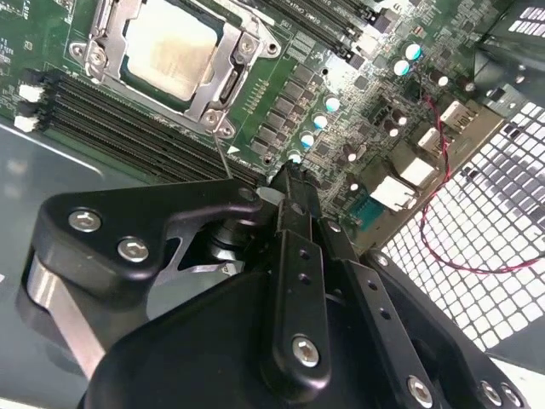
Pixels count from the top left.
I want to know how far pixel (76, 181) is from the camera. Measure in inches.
8.1 in

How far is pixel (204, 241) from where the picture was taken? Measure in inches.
4.2 in

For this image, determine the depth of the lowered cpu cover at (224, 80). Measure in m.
0.189 m

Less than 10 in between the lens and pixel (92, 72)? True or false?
true

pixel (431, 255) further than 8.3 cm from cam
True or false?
true

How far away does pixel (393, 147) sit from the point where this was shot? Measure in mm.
215 mm

